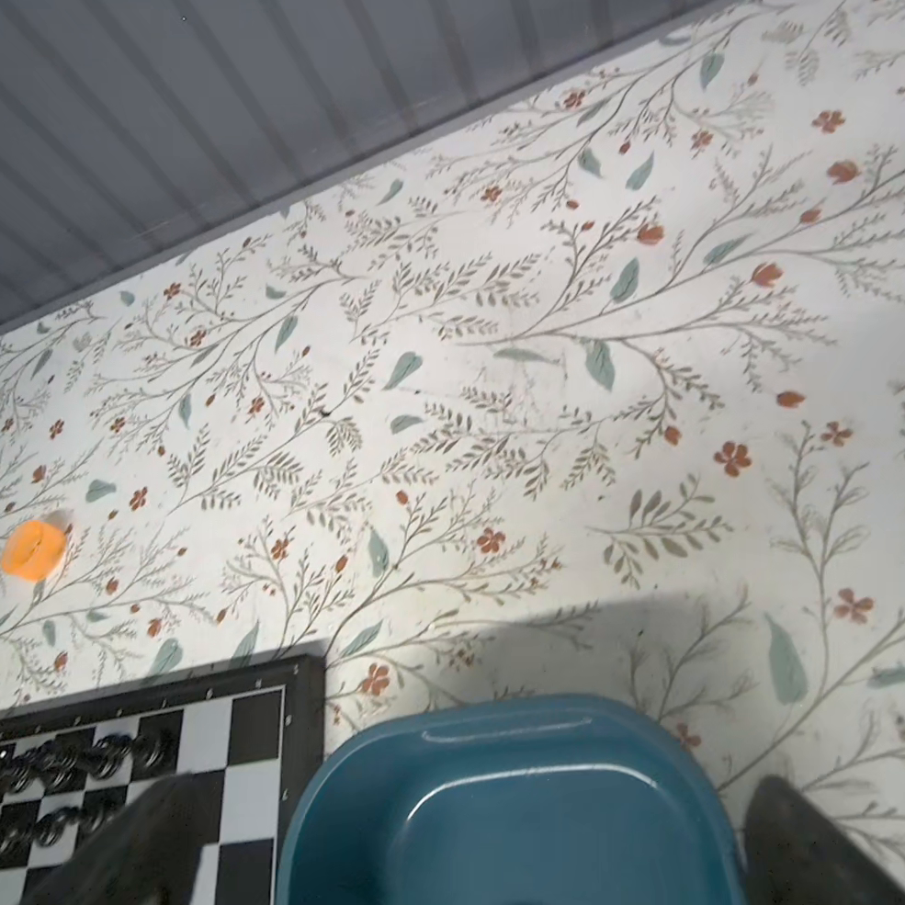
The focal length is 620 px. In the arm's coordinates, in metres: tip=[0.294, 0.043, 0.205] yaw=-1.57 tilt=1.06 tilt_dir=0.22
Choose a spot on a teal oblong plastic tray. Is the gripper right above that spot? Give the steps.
Teal oblong plastic tray: pixel (537, 814)
Where the gripper would land: (638, 844)
Offset right in the picture ~ -0.041 m
Offset up in the picture ~ 0.011 m
Picture right, in the arm's axes = (cos(yaw), sin(yaw)) = (cos(-1.57), sin(-1.57)) = (0.001, -1.000)
Picture up, in the arm's axes = (-sin(yaw), cos(yaw)) = (1.000, 0.001)
Move = offset right * picture right + offset up * picture up = -0.041 * (0.001, -1.000) + 0.011 * (1.000, 0.001) = (0.011, 0.041) m
Target = tip + move = (0.294, 0.043) + (0.011, 0.041) = (0.305, 0.084) m
Length of the move = sqrt(0.011**2 + 0.041**2) = 0.042 m
Lined up (within 0.02 m)? 0.042 >= 0.02, so no
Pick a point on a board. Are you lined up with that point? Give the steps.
Board: pixel (237, 727)
Where the gripper would land: (638, 844)
Offset right in the picture ~ -0.196 m
Offset up in the picture ~ 0.052 m
Picture right, in the arm's axes = (cos(yaw), sin(yaw)) = (cos(-1.57), sin(-1.57)) = (0.001, -1.000)
Picture up, in the arm's axes = (-sin(yaw), cos(yaw)) = (1.000, 0.001)
Move = offset right * picture right + offset up * picture up = -0.196 * (0.001, -1.000) + 0.052 * (1.000, 0.001) = (0.052, 0.196) m
Target = tip + move = (0.294, 0.043) + (0.052, 0.196) = (0.346, 0.239) m
Length of the move = sqrt(0.052**2 + 0.196**2) = 0.203 m
Lined up (within 0.02 m)? 0.203 >= 0.02, so no
